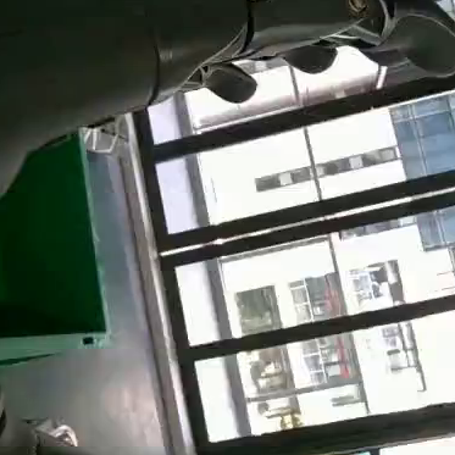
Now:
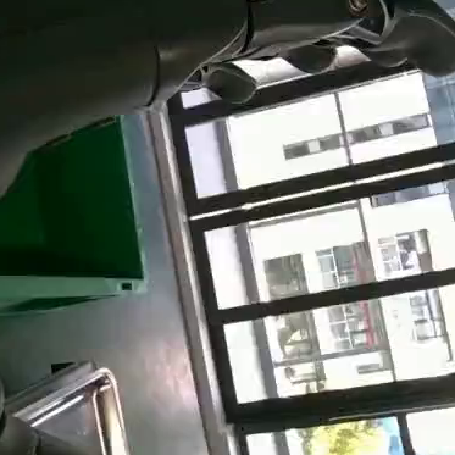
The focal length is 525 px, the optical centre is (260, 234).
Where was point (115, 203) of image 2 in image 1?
[78, 257]
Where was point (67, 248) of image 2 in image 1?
[29, 303]
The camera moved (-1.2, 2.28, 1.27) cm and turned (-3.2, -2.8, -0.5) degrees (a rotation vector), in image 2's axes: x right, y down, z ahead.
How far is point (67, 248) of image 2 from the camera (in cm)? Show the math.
Match in image 1: (29, 303)
Lens distortion: small
Without the rotation = (29, 303) rotated by (3.2, 2.8, 0.5) degrees = (60, 270)
Disparity in y = 270 − 248 = 22 px
Pixels from centre = 270 − 234 = 36 px
Depth = (focal length × move down − pixels from centre × move ahead) / disparity = (525 × 2.28 − 36 × 1.27) / 22 = (1197 − 45.72) / 22 = 1151.28 / 22 = 52.3 cm
